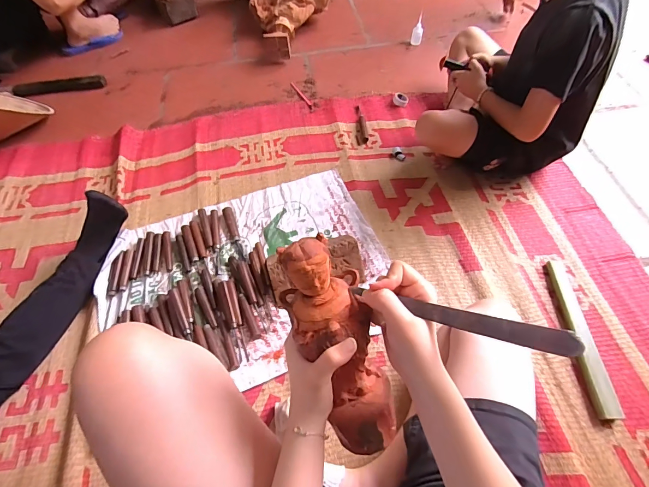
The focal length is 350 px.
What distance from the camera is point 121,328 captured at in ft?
1.234

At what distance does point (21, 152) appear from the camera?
1.086 meters

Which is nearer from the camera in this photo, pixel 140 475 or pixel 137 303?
pixel 140 475

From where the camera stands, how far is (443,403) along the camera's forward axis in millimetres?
318

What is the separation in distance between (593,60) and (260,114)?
849mm

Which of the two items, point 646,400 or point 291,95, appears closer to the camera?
point 646,400

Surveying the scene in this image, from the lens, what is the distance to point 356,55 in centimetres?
126.5

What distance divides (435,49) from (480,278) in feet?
3.009

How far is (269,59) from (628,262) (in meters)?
1.240

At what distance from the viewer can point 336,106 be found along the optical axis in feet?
3.701

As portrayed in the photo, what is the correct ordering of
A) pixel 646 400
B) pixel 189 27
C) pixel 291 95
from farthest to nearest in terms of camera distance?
pixel 189 27 → pixel 291 95 → pixel 646 400

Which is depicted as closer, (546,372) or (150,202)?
(546,372)

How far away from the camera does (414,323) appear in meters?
0.312

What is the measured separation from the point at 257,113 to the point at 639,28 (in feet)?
4.436

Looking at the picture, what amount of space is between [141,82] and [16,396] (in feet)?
3.456

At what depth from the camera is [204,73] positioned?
1.281m

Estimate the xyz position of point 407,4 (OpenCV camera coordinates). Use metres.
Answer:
(0.344, -0.988, 1.448)

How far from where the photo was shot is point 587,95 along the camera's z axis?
0.712 meters

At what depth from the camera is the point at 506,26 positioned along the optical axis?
52.17 inches

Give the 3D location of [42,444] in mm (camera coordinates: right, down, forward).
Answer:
(-524, 372, 650)

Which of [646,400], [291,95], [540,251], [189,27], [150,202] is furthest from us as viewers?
[189,27]

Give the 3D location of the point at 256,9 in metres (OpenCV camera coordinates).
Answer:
(-0.260, -0.896, 1.338)

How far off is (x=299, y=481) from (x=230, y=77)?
50.11 inches
